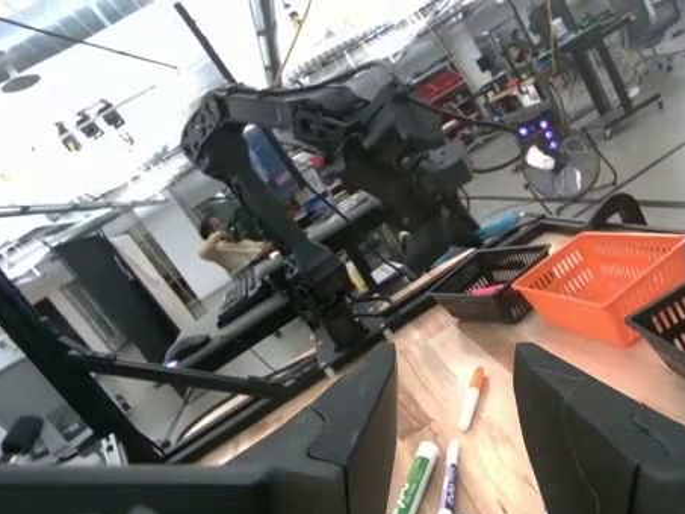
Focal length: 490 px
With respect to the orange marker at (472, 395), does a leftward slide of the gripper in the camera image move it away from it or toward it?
Away from it

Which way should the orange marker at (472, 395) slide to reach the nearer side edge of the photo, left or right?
Right

